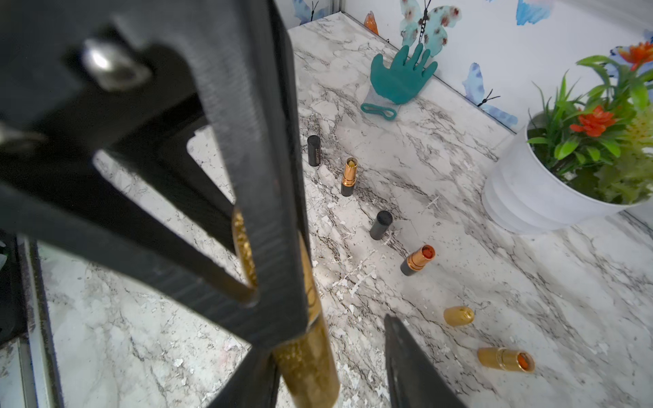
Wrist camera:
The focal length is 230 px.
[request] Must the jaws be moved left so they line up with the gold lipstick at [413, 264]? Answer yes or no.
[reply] No
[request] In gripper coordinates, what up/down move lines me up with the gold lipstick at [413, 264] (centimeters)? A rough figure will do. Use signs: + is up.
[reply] -9
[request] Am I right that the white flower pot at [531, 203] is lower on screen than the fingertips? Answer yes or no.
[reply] No
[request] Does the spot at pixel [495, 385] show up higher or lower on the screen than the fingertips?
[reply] Lower
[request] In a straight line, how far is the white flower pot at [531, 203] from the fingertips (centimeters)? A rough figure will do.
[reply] 30
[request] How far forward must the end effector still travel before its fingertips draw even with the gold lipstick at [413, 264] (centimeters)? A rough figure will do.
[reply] 14
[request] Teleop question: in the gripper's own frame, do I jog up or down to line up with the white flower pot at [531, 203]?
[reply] down
